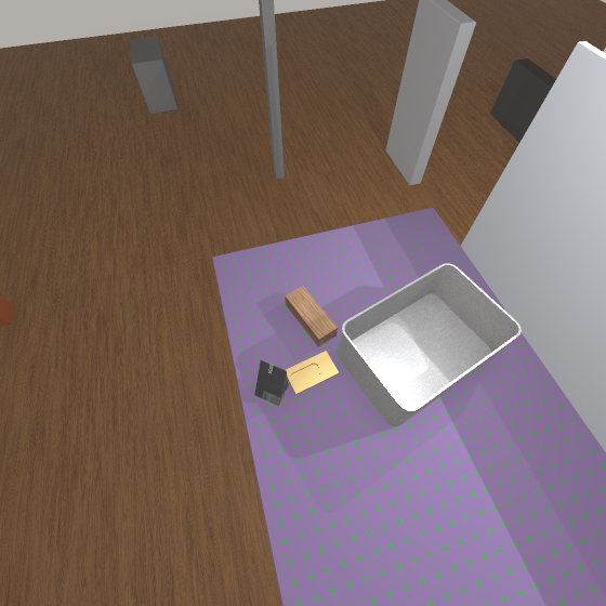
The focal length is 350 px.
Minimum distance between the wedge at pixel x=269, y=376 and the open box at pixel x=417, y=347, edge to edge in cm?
14.0
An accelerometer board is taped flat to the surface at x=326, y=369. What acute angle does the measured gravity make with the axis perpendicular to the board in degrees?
0
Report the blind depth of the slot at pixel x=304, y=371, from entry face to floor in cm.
0.6
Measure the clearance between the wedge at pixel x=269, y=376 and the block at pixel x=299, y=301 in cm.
12.3
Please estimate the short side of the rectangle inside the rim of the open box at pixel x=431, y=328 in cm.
21.8
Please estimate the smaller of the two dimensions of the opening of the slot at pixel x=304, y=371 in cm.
2.1
